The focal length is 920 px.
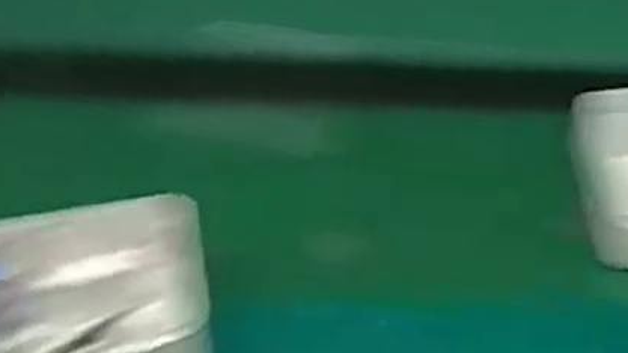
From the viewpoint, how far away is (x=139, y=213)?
51.4 cm

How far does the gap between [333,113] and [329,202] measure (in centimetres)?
6.5

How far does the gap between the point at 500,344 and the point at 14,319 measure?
332mm

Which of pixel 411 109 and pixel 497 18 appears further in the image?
pixel 497 18

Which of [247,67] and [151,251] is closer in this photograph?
[151,251]

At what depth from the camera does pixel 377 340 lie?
26.37 inches

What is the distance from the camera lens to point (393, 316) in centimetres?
67.3

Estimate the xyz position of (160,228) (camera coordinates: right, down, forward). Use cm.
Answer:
(-8.1, 2.8, 51.2)

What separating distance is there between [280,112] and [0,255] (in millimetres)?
237

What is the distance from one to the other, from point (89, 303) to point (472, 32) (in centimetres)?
56.4

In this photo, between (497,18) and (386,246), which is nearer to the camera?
(386,246)

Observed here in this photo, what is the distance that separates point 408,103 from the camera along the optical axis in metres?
0.673

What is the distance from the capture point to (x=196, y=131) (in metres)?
0.664

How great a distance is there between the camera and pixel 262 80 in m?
0.667

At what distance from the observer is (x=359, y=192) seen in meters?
0.677

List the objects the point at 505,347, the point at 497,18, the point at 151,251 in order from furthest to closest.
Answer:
the point at 497,18 → the point at 505,347 → the point at 151,251

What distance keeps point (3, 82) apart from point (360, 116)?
0.781 ft

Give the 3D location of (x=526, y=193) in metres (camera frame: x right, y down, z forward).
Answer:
(0.156, 0.013, 0.659)

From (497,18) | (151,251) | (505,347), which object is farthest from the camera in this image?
(497,18)

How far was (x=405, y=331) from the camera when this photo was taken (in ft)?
2.192

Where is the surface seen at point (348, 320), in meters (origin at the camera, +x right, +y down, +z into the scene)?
(0.026, 0.104, 0.672)

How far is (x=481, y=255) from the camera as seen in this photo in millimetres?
665

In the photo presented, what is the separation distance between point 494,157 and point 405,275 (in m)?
0.108
